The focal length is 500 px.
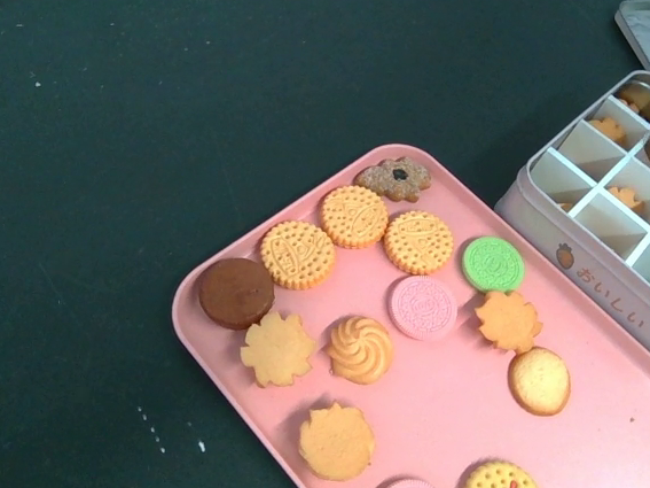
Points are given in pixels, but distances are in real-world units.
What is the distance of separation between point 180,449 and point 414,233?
0.194 m

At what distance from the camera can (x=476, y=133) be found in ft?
1.333

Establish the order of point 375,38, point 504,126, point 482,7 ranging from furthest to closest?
point 482,7
point 375,38
point 504,126

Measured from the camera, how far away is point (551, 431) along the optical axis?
293mm

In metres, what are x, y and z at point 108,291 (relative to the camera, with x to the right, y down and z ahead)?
(-0.133, 0.029, 0.317)

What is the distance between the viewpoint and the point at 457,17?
477 mm

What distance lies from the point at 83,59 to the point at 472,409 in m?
0.390

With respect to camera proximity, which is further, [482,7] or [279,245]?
[482,7]

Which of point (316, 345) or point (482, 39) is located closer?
point (316, 345)

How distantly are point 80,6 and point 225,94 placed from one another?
15.7cm

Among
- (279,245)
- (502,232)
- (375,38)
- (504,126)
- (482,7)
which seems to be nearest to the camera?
(279,245)

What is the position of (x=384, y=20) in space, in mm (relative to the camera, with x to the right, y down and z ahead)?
(56, -210, 464)

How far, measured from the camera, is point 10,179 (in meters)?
0.349

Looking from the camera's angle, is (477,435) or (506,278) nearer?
(477,435)

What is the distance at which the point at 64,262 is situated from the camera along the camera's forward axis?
32.4 cm

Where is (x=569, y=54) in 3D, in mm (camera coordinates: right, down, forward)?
(238, -184, 467)

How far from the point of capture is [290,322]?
29.9 centimetres

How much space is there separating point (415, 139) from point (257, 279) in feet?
0.587

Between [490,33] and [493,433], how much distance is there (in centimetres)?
36.9

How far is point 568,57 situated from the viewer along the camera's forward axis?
0.465 meters

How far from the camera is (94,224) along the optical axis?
33.8 centimetres

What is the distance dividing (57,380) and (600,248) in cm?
33.1

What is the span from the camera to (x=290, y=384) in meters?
0.283
